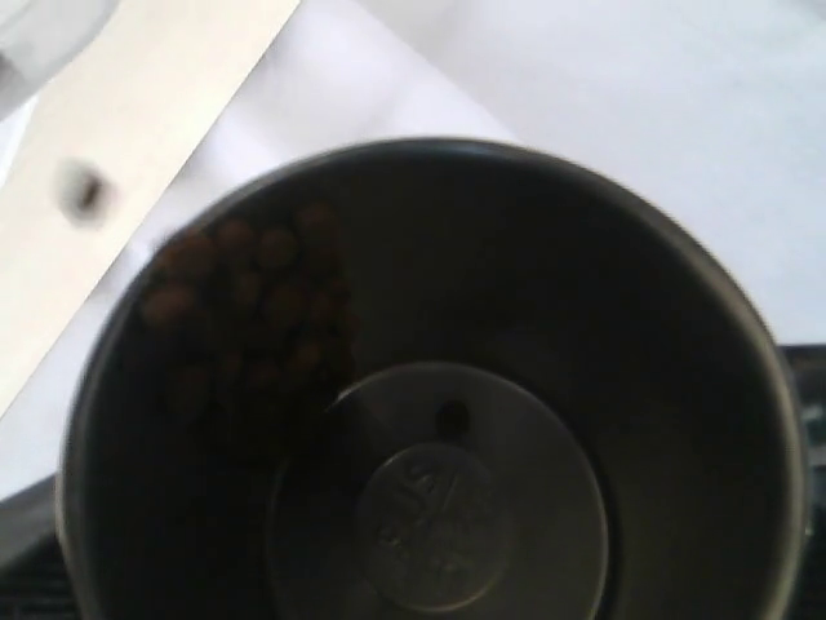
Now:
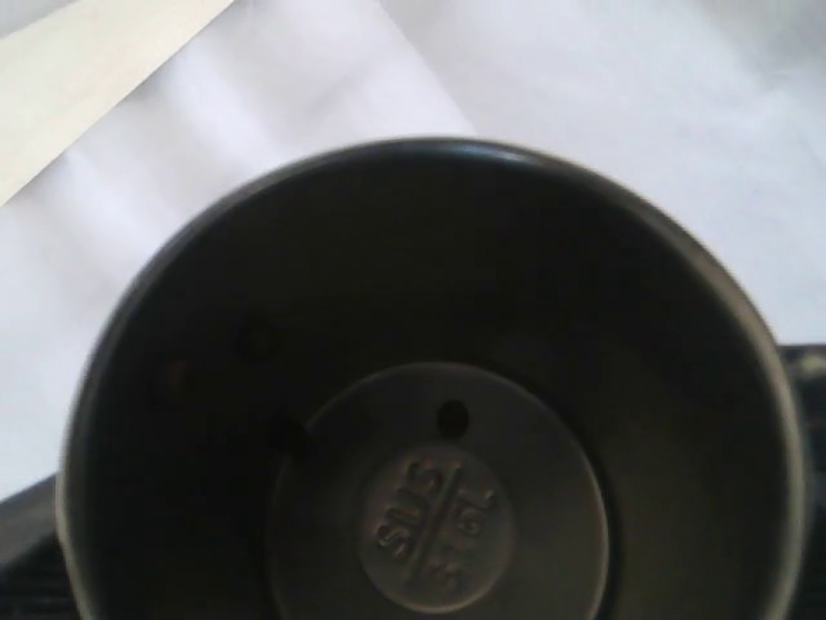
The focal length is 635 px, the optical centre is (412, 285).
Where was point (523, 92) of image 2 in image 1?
[556, 85]
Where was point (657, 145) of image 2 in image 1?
[711, 107]
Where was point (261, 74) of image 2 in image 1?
[294, 127]
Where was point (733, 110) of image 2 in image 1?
[787, 53]
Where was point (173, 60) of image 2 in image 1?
[210, 132]
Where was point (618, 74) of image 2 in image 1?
[654, 44]
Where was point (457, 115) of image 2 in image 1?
[493, 123]
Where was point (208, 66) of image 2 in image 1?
[243, 131]
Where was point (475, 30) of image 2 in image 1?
[495, 35]
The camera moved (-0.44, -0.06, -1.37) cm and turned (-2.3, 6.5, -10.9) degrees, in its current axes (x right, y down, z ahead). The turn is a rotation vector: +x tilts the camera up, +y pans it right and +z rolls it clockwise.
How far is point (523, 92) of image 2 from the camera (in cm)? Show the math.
Match in image 1: (556, 85)
Lens distortion: small
With the camera's turn undone = (556, 85) rotated by (2.3, -6.5, 10.9) degrees = (521, 85)
Shift in y = 85 − 92 = -7 px, too small to triangulate
Estimated depth ≈ 53.3 cm
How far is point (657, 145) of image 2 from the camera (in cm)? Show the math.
Match in image 1: (711, 107)
Lens distortion: small
With the camera's turn undone = (711, 107) rotated by (2.3, -6.5, 10.9) degrees = (659, 140)
Shift in y = 140 − 145 = -5 px, too small to triangulate
Estimated depth ≈ 52.9 cm
